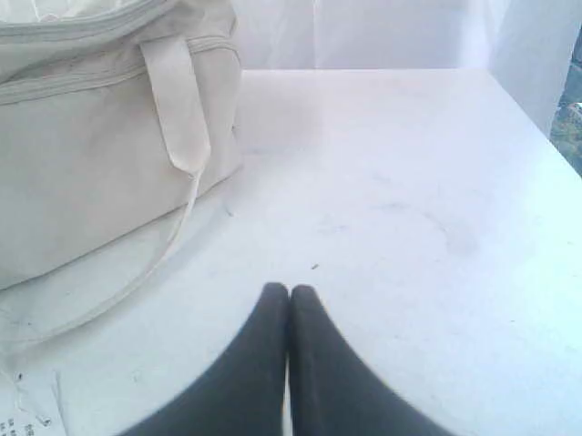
### Say how much deeper the table near (408, 182) sits than the webbing handle near (178, 100). [centimetres] Just the number.
9.0

### Say how much deeper the surface at (577, 203) sits than the surface at (71, 172). [centimetres] Just the number.
8.6

### Say how much deeper the surface at (392, 66) sits than the surface at (134, 256). [centimetres] Just the number.
37.9

### Say how much deeper the surface at (488, 126) sits than the surface at (132, 172). [centimetres] Just the number.
17.1

### What is the depth value of the surface at (372, 342)? [centimetres] Just the number.
29.9

